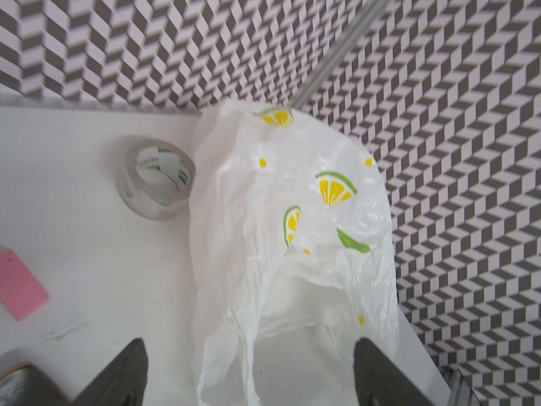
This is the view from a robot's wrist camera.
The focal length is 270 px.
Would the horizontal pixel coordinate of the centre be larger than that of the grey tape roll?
Yes
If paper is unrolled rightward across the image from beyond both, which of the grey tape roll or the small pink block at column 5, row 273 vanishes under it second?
The grey tape roll
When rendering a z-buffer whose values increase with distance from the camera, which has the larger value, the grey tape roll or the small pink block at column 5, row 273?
The grey tape roll
